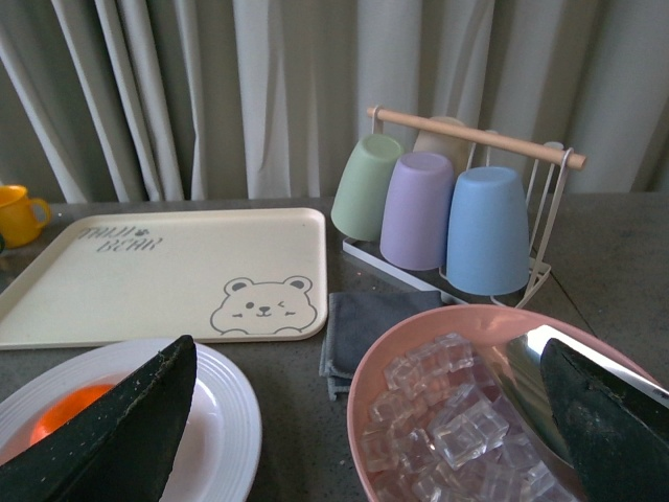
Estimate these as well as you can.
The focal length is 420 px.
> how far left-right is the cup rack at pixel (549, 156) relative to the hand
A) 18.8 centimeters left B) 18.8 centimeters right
B
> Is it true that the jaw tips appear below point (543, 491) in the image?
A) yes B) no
B
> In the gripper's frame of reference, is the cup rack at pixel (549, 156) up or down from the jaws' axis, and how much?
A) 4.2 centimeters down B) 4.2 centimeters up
A
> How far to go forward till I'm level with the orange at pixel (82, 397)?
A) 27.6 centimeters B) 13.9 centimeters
B
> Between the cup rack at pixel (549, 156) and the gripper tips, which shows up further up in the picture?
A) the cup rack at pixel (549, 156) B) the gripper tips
A
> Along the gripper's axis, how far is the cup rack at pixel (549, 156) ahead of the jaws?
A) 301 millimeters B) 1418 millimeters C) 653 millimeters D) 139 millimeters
A
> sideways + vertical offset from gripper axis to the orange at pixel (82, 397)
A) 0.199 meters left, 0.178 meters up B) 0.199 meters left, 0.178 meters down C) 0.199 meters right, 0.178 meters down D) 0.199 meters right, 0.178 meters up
B
